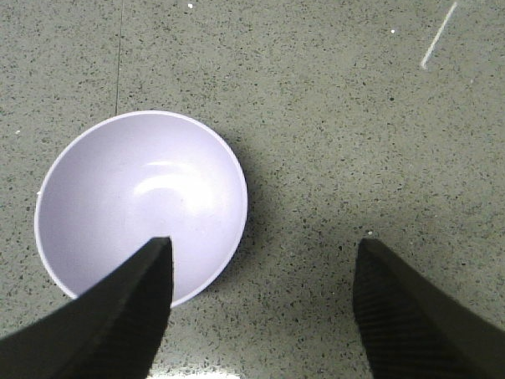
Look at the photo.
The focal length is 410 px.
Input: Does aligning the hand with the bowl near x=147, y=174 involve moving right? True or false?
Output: false
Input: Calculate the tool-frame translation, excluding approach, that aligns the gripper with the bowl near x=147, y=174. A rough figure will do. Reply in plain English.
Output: Aligning the claw with the bowl near x=147, y=174 in the gripper's frame takes 9 cm to the left and 5 cm down.
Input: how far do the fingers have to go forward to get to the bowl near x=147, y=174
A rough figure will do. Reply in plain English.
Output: Measured along the approach axis, the fingertips are short of the bowl near x=147, y=174 by 19 cm.
